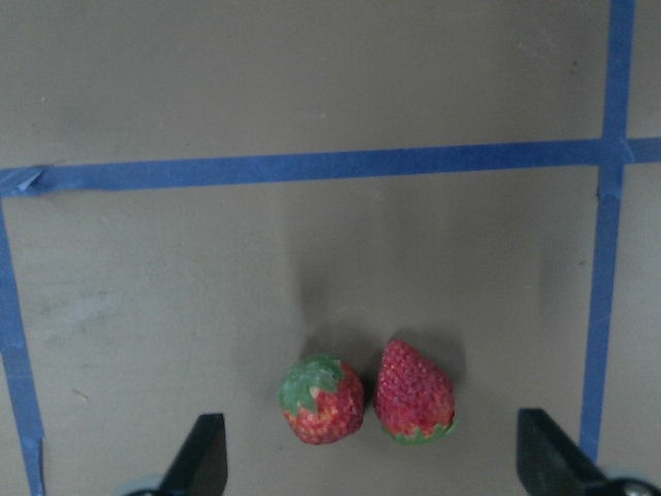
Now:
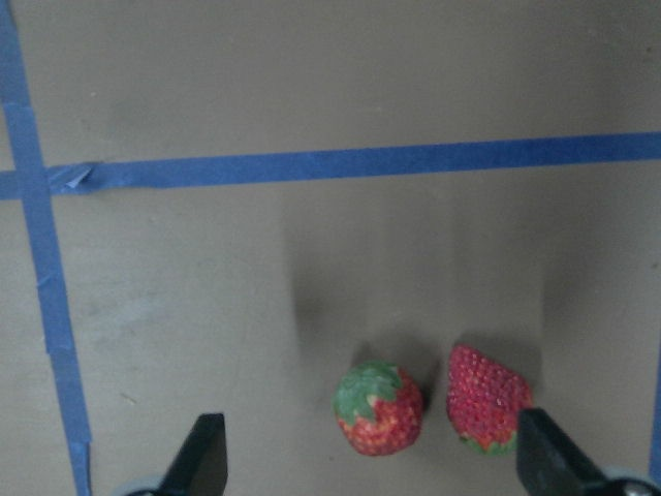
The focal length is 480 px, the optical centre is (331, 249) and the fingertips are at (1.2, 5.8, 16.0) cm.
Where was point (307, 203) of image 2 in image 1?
[254, 204]
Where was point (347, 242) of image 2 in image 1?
[293, 242]
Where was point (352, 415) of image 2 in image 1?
[295, 406]
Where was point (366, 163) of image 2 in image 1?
[311, 168]
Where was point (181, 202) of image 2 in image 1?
[131, 203]
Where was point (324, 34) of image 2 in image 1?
[272, 44]
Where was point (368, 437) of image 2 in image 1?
[310, 427]
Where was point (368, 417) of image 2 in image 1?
[310, 408]
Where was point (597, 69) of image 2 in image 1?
[527, 81]
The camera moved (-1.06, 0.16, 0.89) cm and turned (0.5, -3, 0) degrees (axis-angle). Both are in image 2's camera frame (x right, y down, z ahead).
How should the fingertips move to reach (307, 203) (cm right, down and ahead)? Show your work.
Match in image 1: (254, 204)
Lens distortion: small
Corrected for the turn = (254, 204) rotated by (-0.5, 3, 0) degrees = (280, 209)
Disparity in x = 280 − 307 = -27 px
Pixels from centre = 280 − 331 = -51 px
Depth = (focal length × move right − pixels from centre × move ahead) ÷ disparity = (480 × (-1.06) − (-51) × 0.89) ÷ (-27) = (-508.8 − (-45.39)) ÷ (-27) = -463.41 ÷ (-27) = 17.2 cm
Right of the camera = (x − centre x) × depth ÷ focal length = (307 − 331) × 17.2 ÷ 480 = -0.9 cm
Down from the camera = (y − centre y) × depth ÷ focal length = (203 − 249) × 17.2 ÷ 480 = -1.6 cm
From the fingertips = (right, down, depth) − fingertips = (-0.9, -1.6, 17.2) − (1.2, 5.8, 16.0) = (-2.1, -7.4, 1.2) cm
Between the fingers? no
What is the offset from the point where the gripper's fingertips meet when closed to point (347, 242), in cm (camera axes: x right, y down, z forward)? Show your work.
Match in image 1: (293, 242)
Lens distortion: small
Corrected for the turn = (293, 242) rotated by (-0.5, 3, 0) degrees = (318, 246)
Disparity in x = 318 − 347 = -29 px
Pixels from centre = 318 − 331 = -13 px
Depth = (focal length × move right − pixels from centre × move ahead) ÷ disparity = (480 × (-1.06) − (-13) × 0.89) ÷ (-29) = (-508.8 − (-11.57)) ÷ (-29) = -497.23 ÷ (-29) = 17.1 cm
Right of the camera = (x − centre x) × depth ÷ focal length = (347 − 331) × 17.1 ÷ 480 = 0.6 cm
Down from the camera = (y − centre y) × depth ÷ focal length = (242 − 249) × 17.1 ÷ 480 = -0.2 cm
From the fingertips = (right, down, depth) − fingertips = (0.6, -0.2, 17.1) − (1.2, 5.8, 16.0) = (-0.6, -6.0, 1.1) cm
Between the fingers? no
